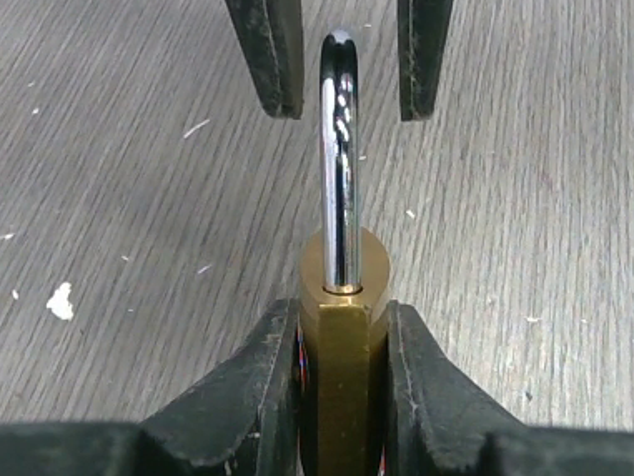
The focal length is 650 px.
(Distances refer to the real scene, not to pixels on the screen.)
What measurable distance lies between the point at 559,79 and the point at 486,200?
0.186 feet

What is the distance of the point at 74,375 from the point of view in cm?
16.2

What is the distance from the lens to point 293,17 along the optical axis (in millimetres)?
115

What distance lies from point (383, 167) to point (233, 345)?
0.069 metres

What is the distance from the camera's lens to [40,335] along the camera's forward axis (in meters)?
0.168

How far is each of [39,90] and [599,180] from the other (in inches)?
6.89

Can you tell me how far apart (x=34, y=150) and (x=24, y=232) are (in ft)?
0.093

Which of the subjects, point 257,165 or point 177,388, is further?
point 257,165

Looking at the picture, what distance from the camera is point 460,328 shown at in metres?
0.167

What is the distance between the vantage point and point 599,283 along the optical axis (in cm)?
17.3

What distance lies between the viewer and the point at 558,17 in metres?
0.224

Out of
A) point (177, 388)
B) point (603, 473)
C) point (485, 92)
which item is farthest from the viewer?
point (485, 92)

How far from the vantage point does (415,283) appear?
0.173 metres

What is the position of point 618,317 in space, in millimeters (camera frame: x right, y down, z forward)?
(79, 21, 168)

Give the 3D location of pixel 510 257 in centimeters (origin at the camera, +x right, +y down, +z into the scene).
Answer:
(5.3, 0.5, 17.7)

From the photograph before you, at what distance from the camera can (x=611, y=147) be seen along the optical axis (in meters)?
0.196

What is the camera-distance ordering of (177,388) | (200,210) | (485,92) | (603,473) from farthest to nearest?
(485,92), (200,210), (177,388), (603,473)

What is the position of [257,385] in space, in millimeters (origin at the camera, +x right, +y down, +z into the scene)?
(-9, 21, 95)

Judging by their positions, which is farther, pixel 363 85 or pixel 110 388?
pixel 363 85

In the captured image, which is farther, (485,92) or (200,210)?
(485,92)

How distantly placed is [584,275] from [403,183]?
56mm

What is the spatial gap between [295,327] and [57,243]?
89mm

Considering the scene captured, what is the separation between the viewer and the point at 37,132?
20.1 cm
